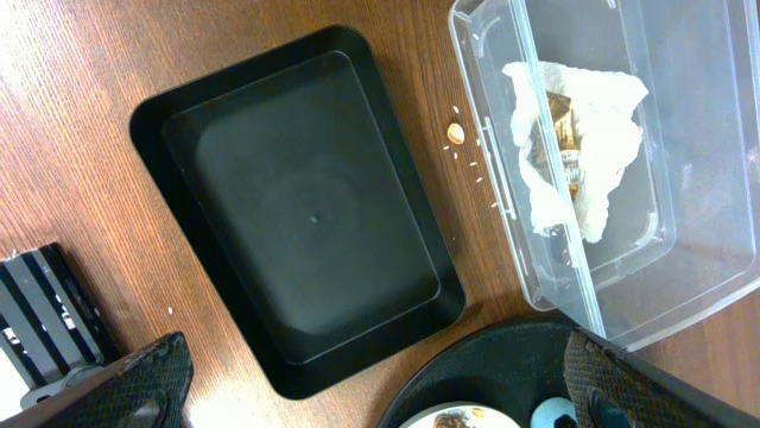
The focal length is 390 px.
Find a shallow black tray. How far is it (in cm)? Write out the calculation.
Pixel: (270, 143)
Endpoints: (238, 63), (360, 369)
Size in the image = sqrt((360 - 238)^2 + (369 - 63)^2) = 329 px
True size ≈ 28.2 cm
Distance from the camera = focal length * true size / size in the image = 390 * 28.2 / 329 = 33.4 cm
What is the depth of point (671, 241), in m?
0.423
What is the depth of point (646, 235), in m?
0.426
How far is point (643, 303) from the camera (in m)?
0.360
